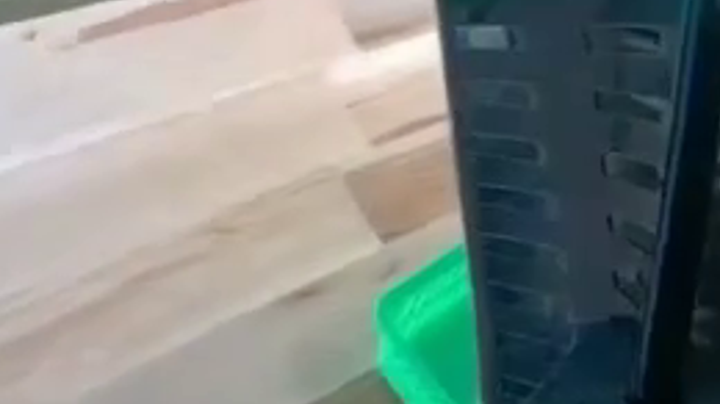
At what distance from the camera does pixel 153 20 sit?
1.413 feet

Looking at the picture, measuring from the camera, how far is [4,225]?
37.4 centimetres

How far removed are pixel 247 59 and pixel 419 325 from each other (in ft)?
0.483

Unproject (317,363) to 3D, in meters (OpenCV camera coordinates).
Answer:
(-0.016, 0.066, 0.378)

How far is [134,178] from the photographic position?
1.298ft

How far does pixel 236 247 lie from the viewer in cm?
39.2

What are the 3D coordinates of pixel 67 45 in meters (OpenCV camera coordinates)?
(-0.118, -0.065, 0.415)

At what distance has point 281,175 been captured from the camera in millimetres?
413

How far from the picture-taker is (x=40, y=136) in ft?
1.291

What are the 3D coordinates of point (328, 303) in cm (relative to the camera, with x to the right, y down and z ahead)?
(-1.2, 4.3, 39.1)

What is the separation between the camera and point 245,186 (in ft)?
1.331

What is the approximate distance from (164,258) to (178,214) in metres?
0.020

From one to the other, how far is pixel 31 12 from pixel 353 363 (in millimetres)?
186

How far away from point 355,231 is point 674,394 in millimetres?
331

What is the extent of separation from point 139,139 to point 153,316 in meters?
0.078

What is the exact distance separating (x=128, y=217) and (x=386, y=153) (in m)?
0.115

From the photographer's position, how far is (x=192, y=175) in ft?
1.320

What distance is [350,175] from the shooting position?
42.2cm
